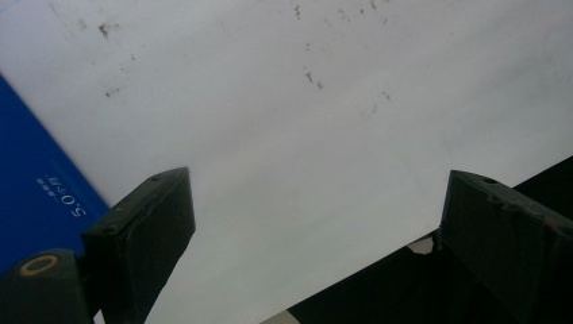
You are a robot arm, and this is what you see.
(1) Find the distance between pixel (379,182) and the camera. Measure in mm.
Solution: 236mm
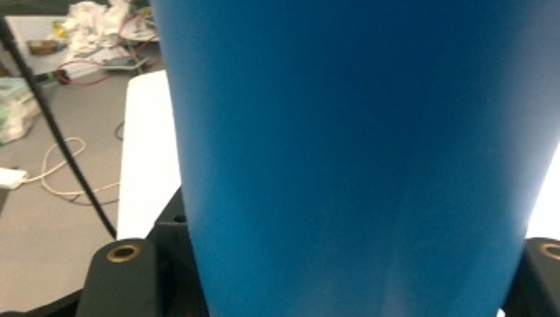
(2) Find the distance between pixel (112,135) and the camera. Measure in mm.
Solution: 1754mm
